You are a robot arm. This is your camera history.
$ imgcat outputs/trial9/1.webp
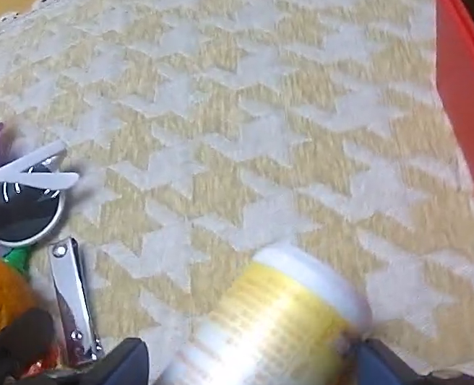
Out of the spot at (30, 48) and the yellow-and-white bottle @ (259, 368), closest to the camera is the yellow-and-white bottle @ (259, 368).
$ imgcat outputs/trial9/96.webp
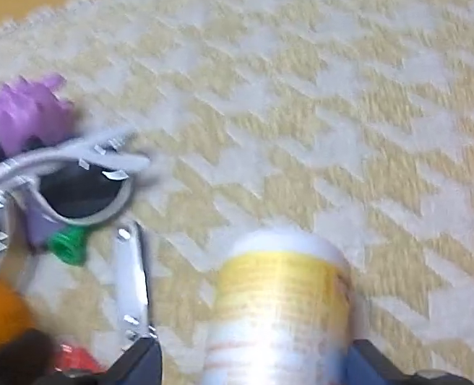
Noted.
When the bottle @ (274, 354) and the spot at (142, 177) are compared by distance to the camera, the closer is the bottle @ (274, 354).
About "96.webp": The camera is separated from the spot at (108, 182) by 24.4cm.
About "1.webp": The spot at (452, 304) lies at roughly 17.8cm from the camera.
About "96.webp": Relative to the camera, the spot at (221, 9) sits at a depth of 32.8cm.
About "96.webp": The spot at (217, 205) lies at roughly 24.0cm from the camera.
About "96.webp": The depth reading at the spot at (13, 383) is 15.7cm.
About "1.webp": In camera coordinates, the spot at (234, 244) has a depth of 21.6cm.
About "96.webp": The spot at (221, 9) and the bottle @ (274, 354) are 24.5cm apart.
